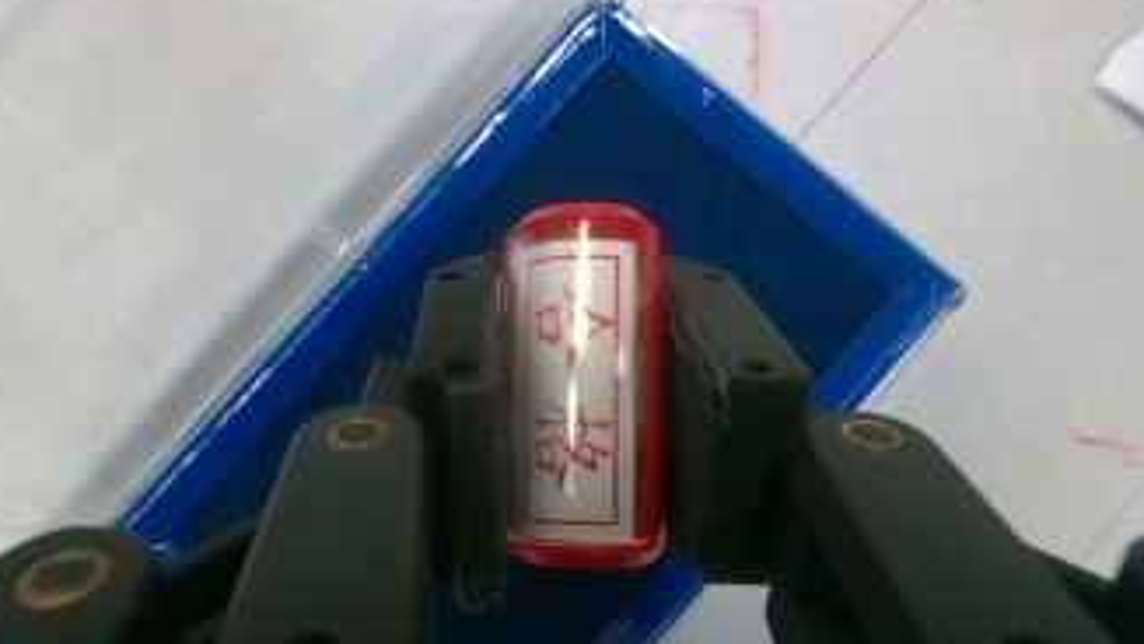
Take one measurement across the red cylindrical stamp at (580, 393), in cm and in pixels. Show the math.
Actual size ≈ 4.8 cm
Edge pixels: (580, 204), (580, 565)
Size in the image = 565 - 204 = 361 px
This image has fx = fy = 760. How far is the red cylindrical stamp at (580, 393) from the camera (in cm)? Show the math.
Depth = focal length × actual size / size in the image = 760 × 4.8 / 361 = 10.1 cm
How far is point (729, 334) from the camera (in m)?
0.091
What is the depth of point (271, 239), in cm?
15.1
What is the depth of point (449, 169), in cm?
13.4
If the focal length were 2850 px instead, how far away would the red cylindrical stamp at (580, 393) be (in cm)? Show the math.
Depth = focal length × actual size / size in the image = 2850 × 4.8 / 361 = 37.9 cm
